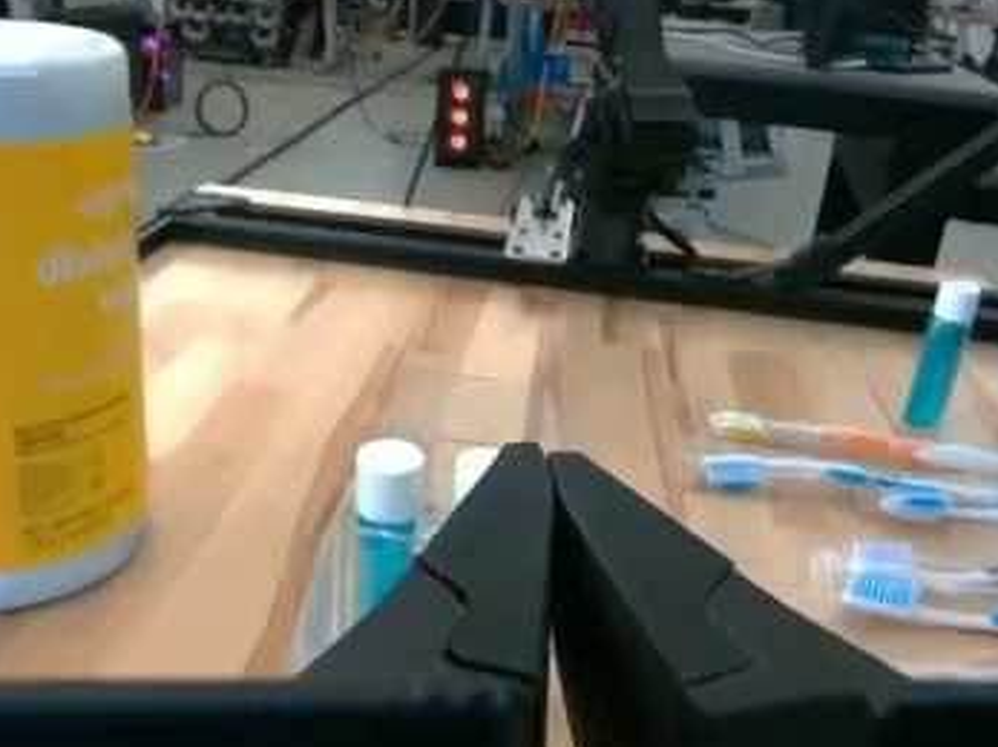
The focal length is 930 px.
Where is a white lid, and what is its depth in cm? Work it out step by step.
Pixel: (389, 461)
Edges: (389, 441), (389, 521)
Apparent size = 521 − 441 = 80 px
Physical size ≈ 2.7 cm
Depth = focal length × physical size ÷ apparent size = 930 × 2.7 ÷ 80 = 31.4 cm
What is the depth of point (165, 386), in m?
0.488
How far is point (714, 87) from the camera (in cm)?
97.8
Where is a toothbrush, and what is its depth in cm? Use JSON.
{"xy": [884, 590], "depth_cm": 38.0}
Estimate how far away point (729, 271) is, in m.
0.650
